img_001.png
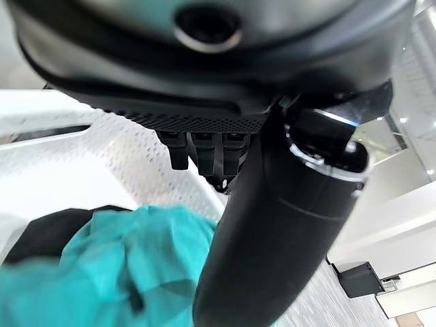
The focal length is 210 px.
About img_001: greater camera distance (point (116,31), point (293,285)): Point (293,285)
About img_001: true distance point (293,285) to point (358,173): 4.7 cm
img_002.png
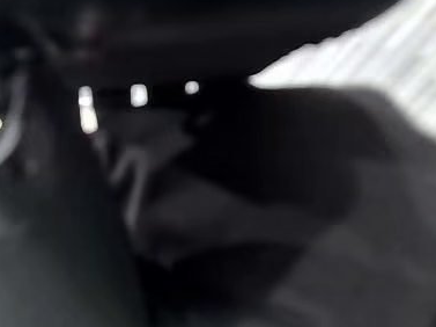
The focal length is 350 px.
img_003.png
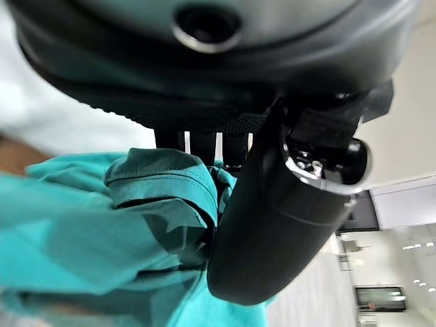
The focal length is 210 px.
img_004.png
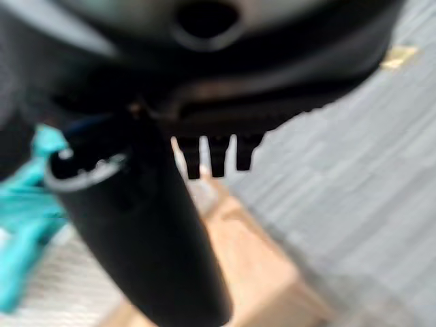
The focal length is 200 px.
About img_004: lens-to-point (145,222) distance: 8.4 cm
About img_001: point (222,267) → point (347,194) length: 5.6 cm
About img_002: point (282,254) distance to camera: 11.2 cm
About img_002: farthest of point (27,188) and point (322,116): Point (322,116)
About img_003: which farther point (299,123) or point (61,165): Point (61,165)
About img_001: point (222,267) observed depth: 8.5 cm
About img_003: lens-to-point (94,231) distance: 9.9 cm
